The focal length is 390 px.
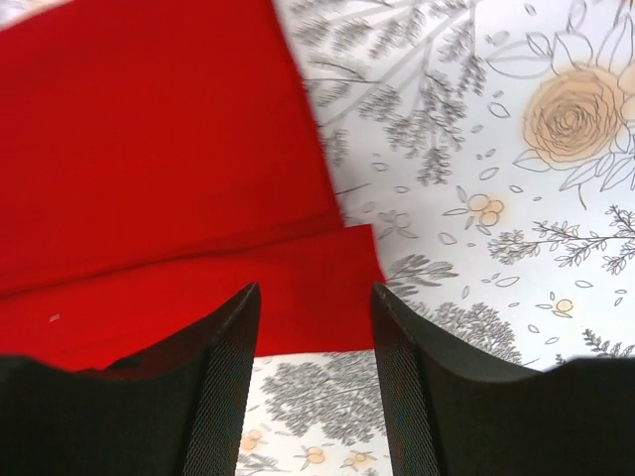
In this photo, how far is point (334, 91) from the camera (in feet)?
0.577

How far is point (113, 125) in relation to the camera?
191 millimetres

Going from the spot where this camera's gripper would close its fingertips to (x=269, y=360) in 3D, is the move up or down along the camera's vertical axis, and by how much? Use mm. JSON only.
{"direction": "down", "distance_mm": 52}

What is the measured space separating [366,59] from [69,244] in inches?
7.30

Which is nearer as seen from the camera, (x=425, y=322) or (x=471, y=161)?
(x=425, y=322)

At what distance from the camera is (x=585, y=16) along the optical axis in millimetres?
152

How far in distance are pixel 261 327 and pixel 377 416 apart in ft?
0.301

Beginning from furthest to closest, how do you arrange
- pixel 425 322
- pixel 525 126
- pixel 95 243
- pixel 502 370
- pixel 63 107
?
1. pixel 95 243
2. pixel 63 107
3. pixel 525 126
4. pixel 425 322
5. pixel 502 370

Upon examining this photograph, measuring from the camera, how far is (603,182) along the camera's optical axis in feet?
0.567

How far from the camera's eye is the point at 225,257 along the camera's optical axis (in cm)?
20.9

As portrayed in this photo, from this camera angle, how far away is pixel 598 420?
0.107 feet

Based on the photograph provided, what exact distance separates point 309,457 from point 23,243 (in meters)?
0.221

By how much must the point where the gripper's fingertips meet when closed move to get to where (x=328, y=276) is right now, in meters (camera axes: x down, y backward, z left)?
(-0.001, -0.055, -0.007)

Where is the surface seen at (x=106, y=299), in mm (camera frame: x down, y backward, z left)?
(34, -231, 126)

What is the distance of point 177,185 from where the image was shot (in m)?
0.196

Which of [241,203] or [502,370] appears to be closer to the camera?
[502,370]

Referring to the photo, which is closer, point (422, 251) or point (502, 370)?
point (502, 370)

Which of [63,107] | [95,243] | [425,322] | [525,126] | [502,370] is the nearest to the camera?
[502,370]

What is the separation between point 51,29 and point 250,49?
9.4 centimetres

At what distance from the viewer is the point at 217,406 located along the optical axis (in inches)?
3.45

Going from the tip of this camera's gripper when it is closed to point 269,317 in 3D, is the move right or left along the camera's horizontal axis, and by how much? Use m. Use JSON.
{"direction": "left", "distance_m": 0.026}

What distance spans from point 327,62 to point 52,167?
15.2cm

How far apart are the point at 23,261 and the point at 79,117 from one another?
0.317 ft

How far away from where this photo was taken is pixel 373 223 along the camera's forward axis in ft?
0.641

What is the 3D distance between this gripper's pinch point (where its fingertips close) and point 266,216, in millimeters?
61

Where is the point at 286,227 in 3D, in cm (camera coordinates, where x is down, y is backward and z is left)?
(-0.7, -19.7, 1.6)

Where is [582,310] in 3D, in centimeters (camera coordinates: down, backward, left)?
(3.5, -19.6, -13.5)
